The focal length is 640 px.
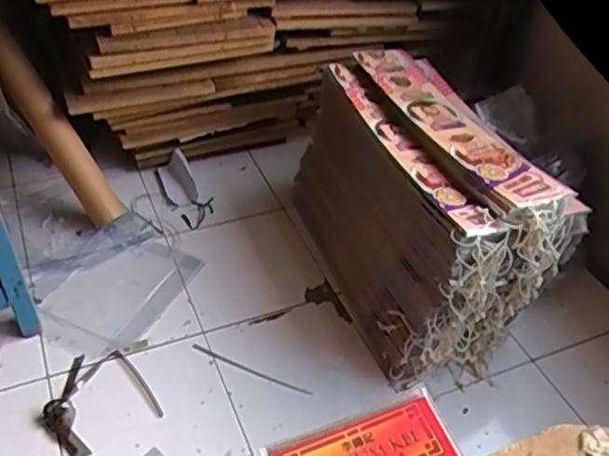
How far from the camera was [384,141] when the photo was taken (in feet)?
4.477

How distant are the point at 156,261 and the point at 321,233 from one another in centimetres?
43.7

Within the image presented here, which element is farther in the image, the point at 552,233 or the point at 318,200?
the point at 318,200

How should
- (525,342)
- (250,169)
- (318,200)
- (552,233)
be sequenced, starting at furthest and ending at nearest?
(250,169)
(318,200)
(525,342)
(552,233)

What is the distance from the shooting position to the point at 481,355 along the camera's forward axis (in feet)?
4.536

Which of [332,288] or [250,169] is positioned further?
[250,169]

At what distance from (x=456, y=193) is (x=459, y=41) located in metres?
0.803

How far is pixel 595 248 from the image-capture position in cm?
161.1

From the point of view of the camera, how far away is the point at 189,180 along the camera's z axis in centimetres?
191.1

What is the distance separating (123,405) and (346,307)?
1.779ft

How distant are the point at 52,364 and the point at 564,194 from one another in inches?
42.94

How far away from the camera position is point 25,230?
5.887 feet

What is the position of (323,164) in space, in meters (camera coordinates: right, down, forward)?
(0.051, -0.170, 1.715)

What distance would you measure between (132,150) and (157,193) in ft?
0.489

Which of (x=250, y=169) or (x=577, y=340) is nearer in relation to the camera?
(x=577, y=340)

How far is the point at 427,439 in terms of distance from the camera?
0.408m

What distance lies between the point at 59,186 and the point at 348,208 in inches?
35.96

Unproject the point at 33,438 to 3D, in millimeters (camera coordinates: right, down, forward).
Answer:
(-514, 401, 1223)

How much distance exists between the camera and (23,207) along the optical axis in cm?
186.4

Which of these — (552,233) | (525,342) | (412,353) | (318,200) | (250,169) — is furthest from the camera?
(250,169)

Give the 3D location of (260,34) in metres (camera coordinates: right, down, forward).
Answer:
(-0.115, -0.502, 1.674)

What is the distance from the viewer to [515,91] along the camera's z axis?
1.809 meters

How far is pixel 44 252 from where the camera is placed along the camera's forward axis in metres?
1.693
